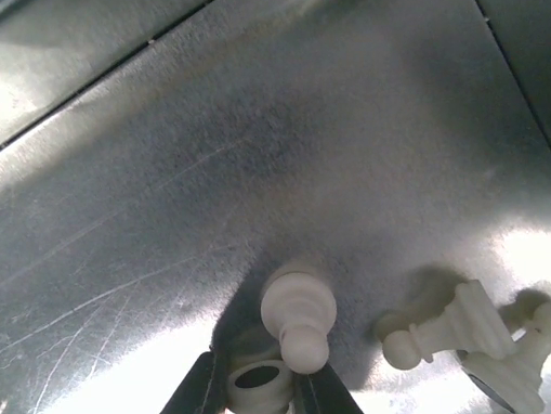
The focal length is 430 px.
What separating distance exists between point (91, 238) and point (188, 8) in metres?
0.05

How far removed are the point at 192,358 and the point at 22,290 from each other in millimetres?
42

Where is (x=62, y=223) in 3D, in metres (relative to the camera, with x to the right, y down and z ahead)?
(-0.047, 0.004, 0.090)

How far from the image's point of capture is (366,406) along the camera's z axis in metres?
0.10

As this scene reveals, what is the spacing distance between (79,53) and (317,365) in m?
0.08

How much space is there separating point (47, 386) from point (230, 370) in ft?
0.15

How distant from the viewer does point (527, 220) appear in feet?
0.30

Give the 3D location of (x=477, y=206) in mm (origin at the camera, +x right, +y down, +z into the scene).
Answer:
(42, 0, 92)

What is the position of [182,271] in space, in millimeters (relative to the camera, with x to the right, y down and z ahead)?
(-21, 14, 93)

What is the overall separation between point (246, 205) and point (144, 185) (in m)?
0.02

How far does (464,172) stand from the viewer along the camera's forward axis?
9.1 centimetres

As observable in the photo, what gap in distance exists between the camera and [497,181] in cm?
9.1

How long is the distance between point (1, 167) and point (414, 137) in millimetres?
88

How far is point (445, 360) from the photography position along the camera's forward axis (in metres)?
0.10

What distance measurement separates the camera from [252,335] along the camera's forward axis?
0.312ft

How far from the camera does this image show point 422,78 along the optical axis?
88mm

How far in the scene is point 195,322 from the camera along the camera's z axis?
94 mm

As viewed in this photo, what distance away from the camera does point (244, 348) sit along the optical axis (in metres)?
0.10
